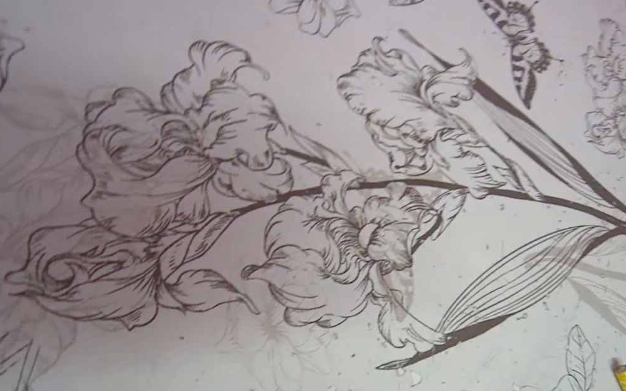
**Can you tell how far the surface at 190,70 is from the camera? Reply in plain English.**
By my estimate, the surface at 190,70 is 22.9 centimetres from the camera.

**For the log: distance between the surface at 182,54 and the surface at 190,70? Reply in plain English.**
The distance from the surface at 182,54 to the surface at 190,70 is 0.8 centimetres.

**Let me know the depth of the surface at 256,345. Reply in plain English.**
The z-distance from the camera to the surface at 256,345 is 19.7 centimetres.

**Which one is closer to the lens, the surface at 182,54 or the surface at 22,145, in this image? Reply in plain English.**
In the depth comparison of the surface at 182,54 and the surface at 22,145, the closer one is the surface at 22,145.

